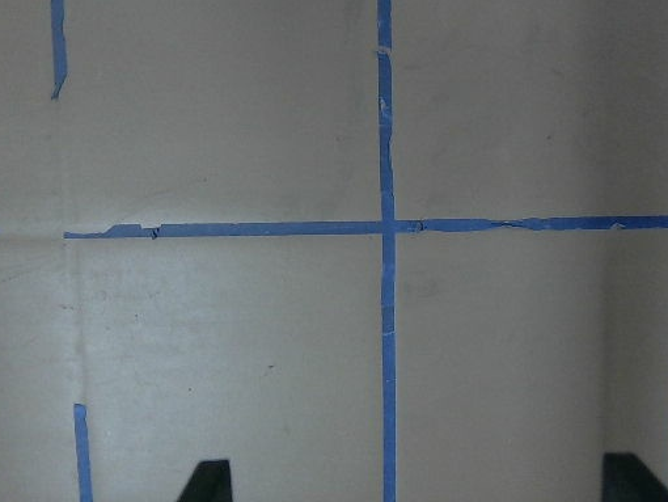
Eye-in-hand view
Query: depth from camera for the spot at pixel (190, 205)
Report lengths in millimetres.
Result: 474
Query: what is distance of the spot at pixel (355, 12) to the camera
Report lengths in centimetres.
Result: 45.0
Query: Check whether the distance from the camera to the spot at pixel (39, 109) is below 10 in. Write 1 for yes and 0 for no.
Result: 0
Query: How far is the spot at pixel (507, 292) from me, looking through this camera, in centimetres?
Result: 46.8
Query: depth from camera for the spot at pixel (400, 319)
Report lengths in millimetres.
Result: 476
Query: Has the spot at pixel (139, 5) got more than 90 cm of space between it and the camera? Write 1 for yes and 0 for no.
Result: 0
